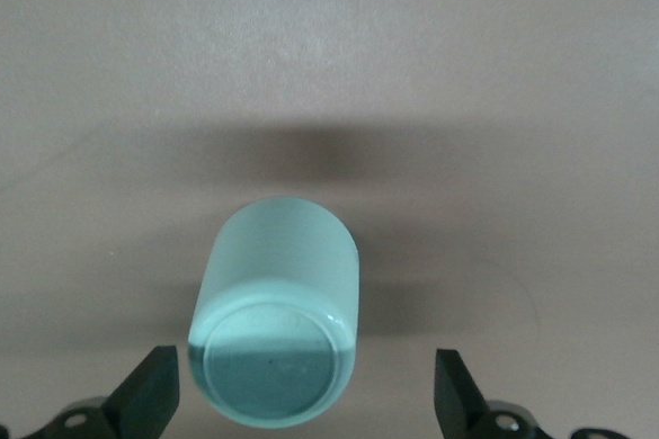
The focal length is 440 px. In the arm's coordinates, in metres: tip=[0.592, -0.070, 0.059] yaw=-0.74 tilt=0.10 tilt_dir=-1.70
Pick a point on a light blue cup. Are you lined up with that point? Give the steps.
Light blue cup: at (273, 333)
Spot straight below the gripper: (310, 359)
Gap right in the picture ≈ -0.012 m
Gap up in the picture ≈ 0.022 m
Picture right, in the arm's axes = (cos(yaw), sin(yaw)) = (cos(-0.74), sin(-0.74)) = (0.738, -0.674)
Picture up, in the arm's axes = (-sin(yaw), cos(yaw)) = (0.674, 0.738)
Move = gap right × picture right + gap up × picture up = -0.012 × (0.738, -0.674) + 0.022 × (0.674, 0.738) = (0.006, 0.024) m
Goal = tip + move = (0.592, -0.070) + (0.006, 0.024) = (0.598, -0.046) m
Distance to move = √(0.006² + 0.024²) = 0.025 m
Lined up (within 0.02 m)? 0.025 ≥ 0.02, so no
